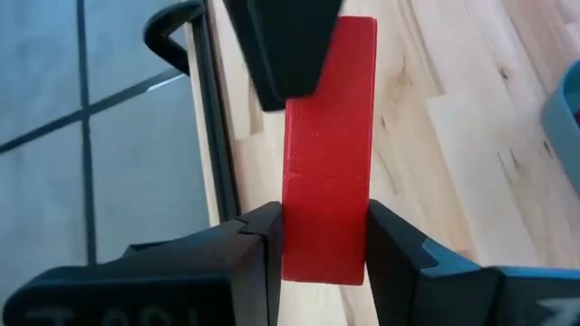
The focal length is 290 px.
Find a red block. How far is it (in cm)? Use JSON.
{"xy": [329, 117], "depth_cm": 10.1}
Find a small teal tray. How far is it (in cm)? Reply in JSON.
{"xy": [563, 104], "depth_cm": 21.7}
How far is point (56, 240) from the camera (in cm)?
170.1
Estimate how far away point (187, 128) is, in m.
1.508
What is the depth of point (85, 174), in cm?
170.9
